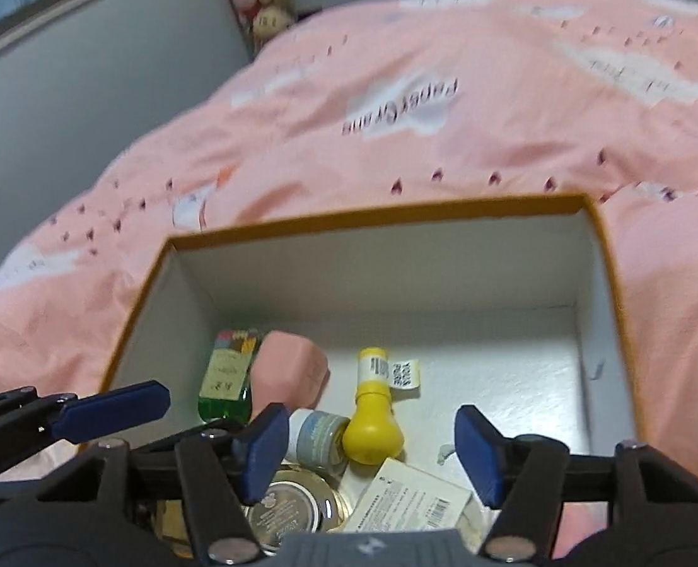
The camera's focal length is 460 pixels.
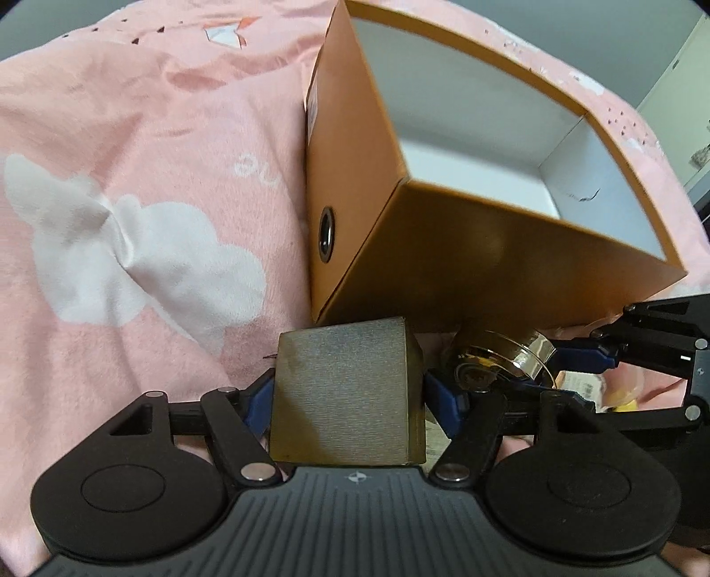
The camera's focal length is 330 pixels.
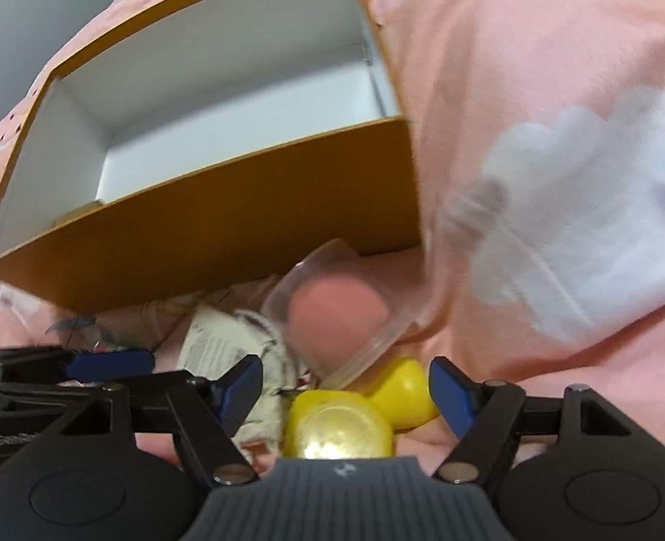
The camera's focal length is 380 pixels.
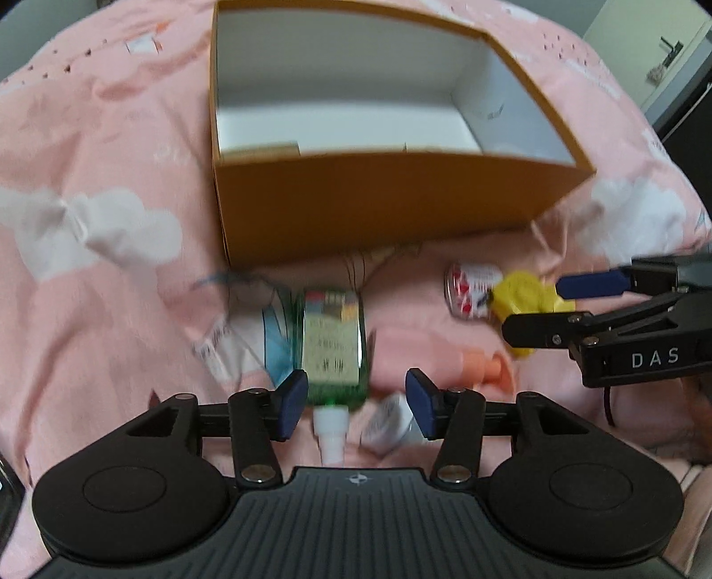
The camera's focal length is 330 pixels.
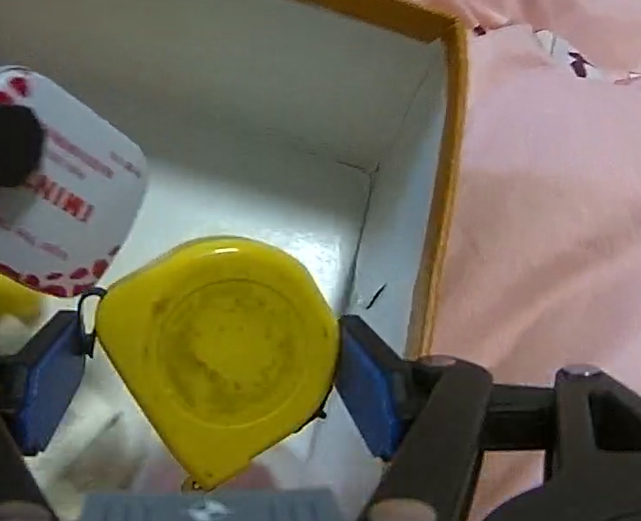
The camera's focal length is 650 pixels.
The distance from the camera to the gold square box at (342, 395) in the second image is 10.9 cm.
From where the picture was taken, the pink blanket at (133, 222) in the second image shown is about 14.0 cm away.
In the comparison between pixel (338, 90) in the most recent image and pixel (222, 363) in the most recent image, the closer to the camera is pixel (222, 363) in the most recent image.
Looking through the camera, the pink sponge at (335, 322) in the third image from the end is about 18.5 cm away.
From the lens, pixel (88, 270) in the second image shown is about 10.6 cm away.
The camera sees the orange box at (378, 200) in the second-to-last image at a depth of 19.2 cm.
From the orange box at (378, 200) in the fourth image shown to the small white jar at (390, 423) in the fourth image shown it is 13.4 cm.
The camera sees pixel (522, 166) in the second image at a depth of 35.1 cm.
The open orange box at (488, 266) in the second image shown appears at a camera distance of 13.0 cm.
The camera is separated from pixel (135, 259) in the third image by 20.5 cm.
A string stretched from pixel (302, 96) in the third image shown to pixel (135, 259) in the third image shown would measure 19.6 cm.
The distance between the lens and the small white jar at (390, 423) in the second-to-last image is 19.1 cm.
